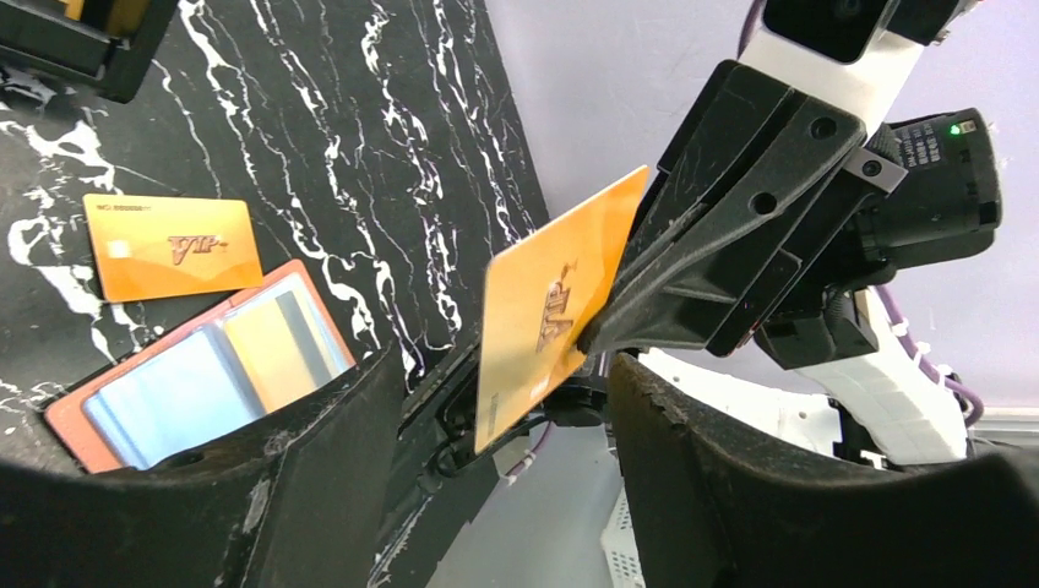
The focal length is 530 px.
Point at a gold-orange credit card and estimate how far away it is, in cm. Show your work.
Position in the image: (174, 244)
Opposite edges: (93, 250), (251, 232)
Size in the image = √((251 - 93)² + (250 - 232)²) = 159 px
Actual size ≈ 8.3 cm
Distance from the camera = focal length · actual size / size in the image = 530 · 8.3 / 159 = 27.7 cm
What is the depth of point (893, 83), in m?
0.188
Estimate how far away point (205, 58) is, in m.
0.311
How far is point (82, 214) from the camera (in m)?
0.250
